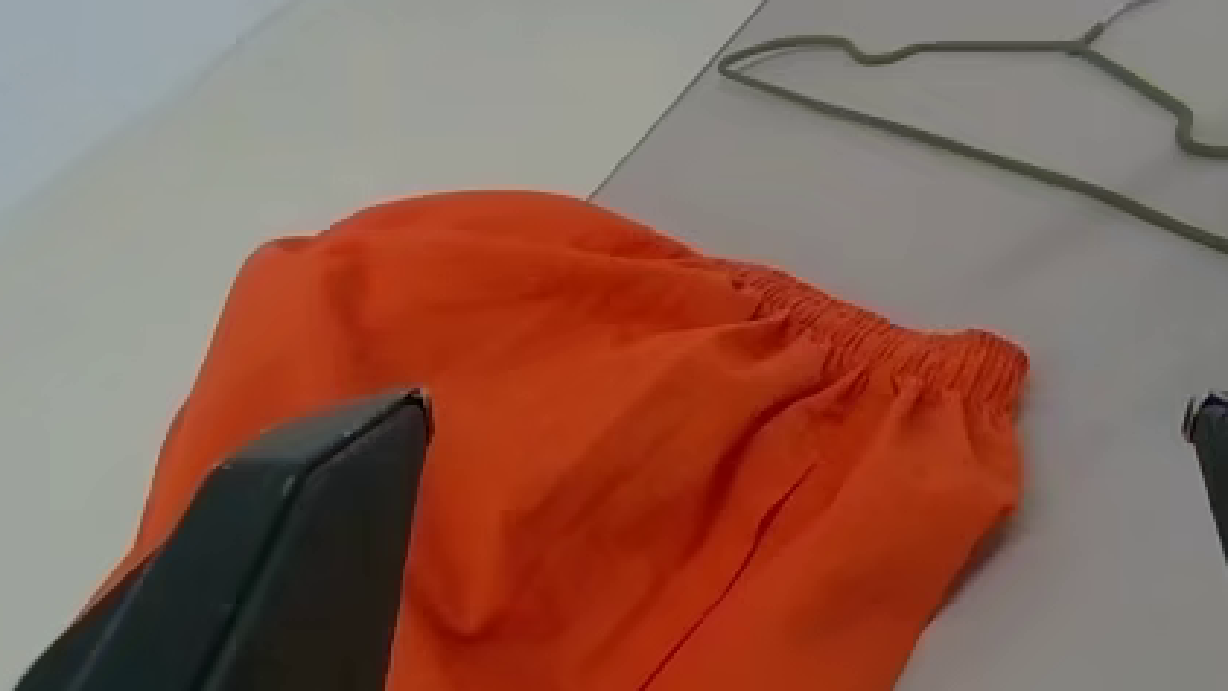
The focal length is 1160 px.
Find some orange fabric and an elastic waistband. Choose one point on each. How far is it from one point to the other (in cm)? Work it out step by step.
Orange fabric: at (713, 485), depth ≈ 33.6 cm
Elastic waistband: at (972, 362), depth ≈ 34.6 cm
Difference across the image ≈ 8.5 cm
Depth difference = 34.6 − 33.6 = 1.0 cm
Straight-line distance = √(difference across the image² + depth difference²) = √(8.5² + 1.0²) = 8.6 cm
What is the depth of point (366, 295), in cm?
39.3
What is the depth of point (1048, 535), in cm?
30.9
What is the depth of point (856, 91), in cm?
52.2
